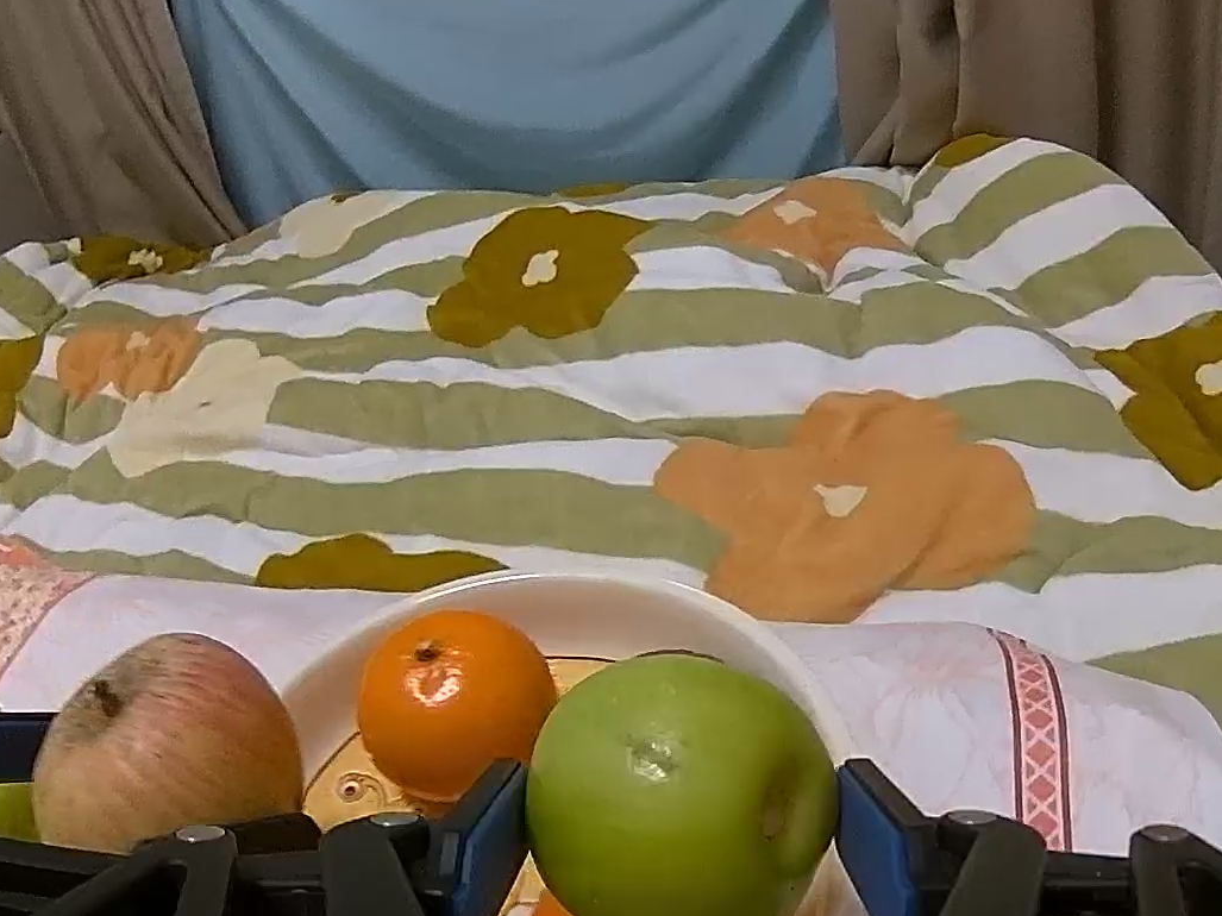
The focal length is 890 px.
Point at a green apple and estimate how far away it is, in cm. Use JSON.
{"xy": [678, 803], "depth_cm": 11.7}
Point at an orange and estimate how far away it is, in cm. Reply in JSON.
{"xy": [455, 690], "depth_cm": 24.6}
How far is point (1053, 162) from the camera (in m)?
0.881
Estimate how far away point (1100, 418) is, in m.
0.647
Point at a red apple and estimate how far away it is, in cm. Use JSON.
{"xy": [176, 734], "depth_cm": 16.9}
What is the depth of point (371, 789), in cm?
27.7
